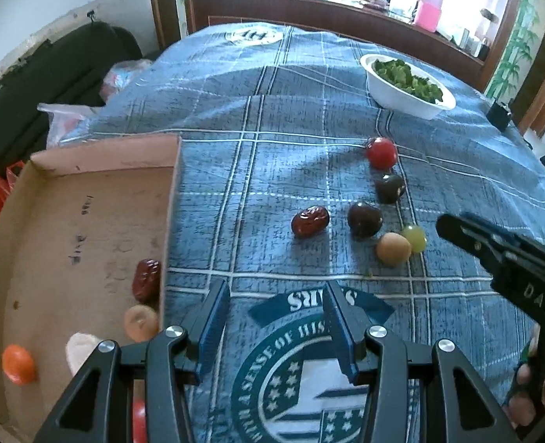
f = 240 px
camera range to the blue plaid cloth located at (279, 178) ... 21.1 centimeters.
pixel of the cardboard tray ... (83, 178)
pixel (138, 261) depth estimate ... 16.3 centimeters.
pixel (242, 305)-pixel (433, 64) closer to camera ... Pixel (242, 305).
the red tomato located at (381, 152) distance from lens ... 21.0 centimeters.
